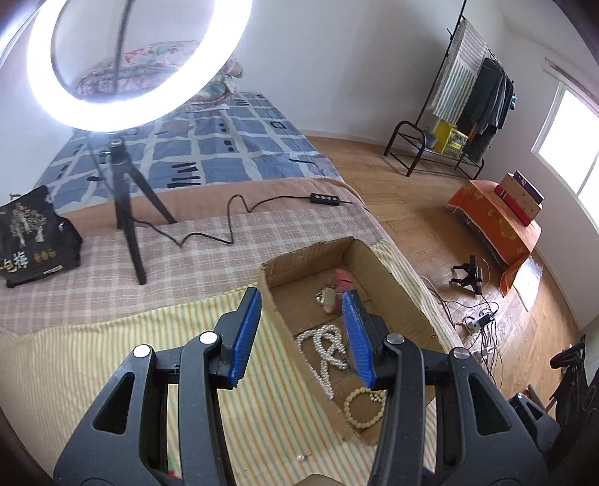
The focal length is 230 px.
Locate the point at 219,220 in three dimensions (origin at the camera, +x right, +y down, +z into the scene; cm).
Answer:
(-14.6, -2.9, 39.7)

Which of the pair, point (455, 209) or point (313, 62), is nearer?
point (313, 62)

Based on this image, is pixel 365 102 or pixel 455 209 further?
pixel 365 102

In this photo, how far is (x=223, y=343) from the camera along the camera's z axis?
7.4 centimetres

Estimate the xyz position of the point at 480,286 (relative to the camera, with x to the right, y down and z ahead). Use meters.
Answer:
(0.889, 0.248, 0.869)

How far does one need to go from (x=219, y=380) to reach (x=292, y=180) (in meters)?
0.515

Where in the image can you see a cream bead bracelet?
[361,409]

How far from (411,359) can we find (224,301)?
0.273 m

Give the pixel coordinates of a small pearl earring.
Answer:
[300,457]

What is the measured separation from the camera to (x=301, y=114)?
151.3cm

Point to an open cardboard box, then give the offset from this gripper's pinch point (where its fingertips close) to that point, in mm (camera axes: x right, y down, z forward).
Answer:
(389, 276), offset (130, 25, 186)

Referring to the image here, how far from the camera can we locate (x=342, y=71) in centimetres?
132.4

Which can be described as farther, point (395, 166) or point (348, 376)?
point (395, 166)

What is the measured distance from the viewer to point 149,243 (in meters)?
0.323

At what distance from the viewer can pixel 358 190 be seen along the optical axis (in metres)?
1.254

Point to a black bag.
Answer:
(33, 235)

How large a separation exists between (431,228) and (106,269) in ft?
4.641

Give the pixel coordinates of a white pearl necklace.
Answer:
(325, 347)

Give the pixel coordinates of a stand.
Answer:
(343, 279)

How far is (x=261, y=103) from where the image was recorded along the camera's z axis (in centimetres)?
106.4

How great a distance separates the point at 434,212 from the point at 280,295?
1389 mm

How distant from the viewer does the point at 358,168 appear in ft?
4.805

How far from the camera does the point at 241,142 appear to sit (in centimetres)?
67.2
